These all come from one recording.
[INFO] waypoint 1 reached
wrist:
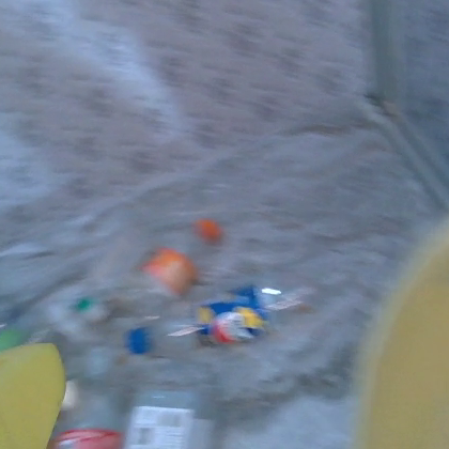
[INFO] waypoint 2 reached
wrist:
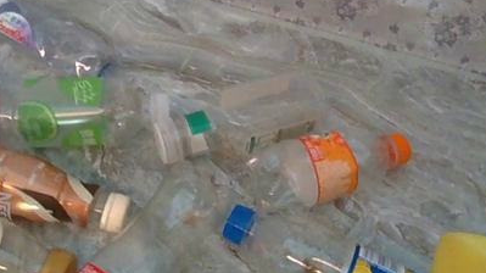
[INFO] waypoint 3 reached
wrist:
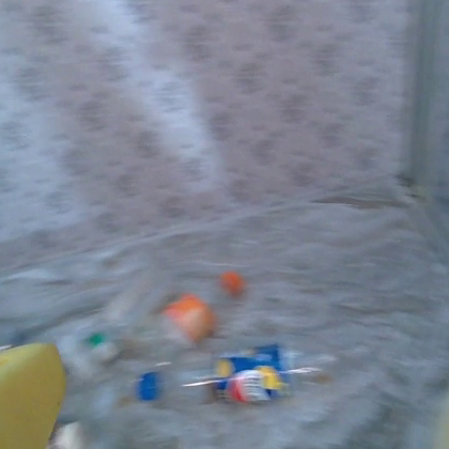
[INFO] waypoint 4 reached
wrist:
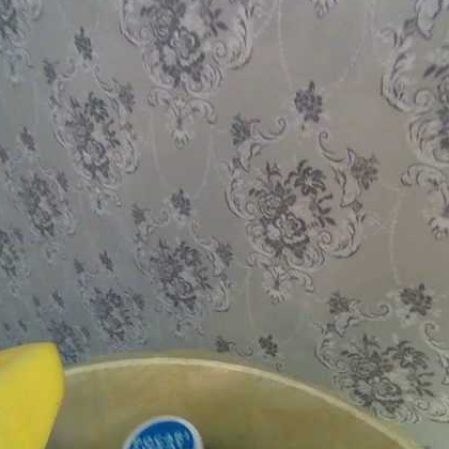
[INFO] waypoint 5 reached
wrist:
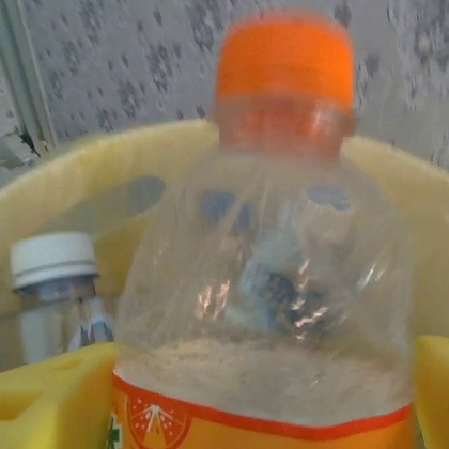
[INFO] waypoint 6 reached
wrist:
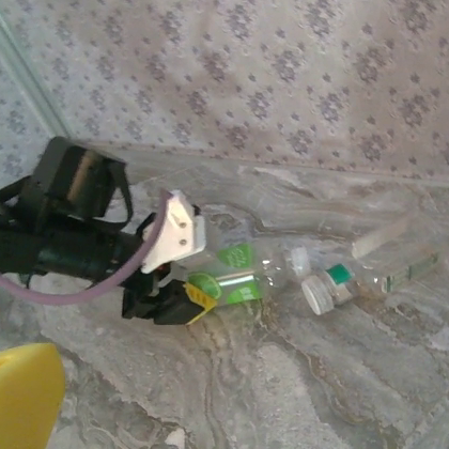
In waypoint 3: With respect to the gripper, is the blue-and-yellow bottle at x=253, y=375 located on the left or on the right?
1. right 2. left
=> 2.
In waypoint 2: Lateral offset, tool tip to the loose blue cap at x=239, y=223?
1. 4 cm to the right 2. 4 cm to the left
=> 1.
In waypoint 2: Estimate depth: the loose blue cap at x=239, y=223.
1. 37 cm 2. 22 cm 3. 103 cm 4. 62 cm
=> 1.
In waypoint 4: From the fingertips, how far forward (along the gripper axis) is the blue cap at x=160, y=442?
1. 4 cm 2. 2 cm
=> 1.
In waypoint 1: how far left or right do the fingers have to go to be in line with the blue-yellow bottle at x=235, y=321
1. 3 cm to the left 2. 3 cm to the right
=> 1.
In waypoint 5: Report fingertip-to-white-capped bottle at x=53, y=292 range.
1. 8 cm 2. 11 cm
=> 2.
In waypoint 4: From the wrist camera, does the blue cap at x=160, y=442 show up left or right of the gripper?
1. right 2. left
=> 2.
